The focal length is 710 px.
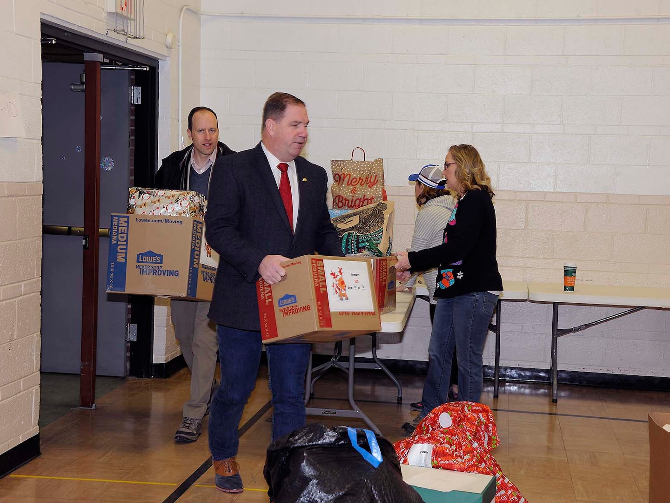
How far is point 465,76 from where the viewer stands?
17.0 ft

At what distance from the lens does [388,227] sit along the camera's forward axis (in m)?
3.93

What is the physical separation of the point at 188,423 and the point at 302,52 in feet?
9.64

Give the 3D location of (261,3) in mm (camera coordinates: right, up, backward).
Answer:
(-560, 1879, -5381)

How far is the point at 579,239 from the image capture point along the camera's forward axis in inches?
203

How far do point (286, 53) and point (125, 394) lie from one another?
8.97 feet

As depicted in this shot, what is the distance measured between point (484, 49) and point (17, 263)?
139 inches

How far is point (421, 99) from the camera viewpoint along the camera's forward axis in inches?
207

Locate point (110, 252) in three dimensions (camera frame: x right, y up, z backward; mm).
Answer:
(-1087, -3, -3436)

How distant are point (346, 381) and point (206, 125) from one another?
2244 mm

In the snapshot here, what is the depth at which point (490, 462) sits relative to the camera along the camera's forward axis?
8.18 feet

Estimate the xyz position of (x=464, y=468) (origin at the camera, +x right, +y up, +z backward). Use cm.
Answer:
(41, -68, -221)

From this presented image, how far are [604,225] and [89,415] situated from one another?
146 inches

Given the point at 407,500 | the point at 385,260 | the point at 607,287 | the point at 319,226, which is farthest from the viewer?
the point at 607,287

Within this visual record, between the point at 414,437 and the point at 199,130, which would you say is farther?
the point at 199,130

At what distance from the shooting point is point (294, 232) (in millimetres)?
2796

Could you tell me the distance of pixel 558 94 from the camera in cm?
511

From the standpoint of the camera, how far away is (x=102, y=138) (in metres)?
4.91

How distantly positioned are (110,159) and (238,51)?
1334mm

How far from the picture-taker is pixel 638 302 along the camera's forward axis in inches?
176

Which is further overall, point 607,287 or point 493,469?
point 607,287

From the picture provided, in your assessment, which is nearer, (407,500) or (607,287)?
(407,500)

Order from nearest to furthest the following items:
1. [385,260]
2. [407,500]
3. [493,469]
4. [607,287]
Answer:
[407,500] → [493,469] → [385,260] → [607,287]
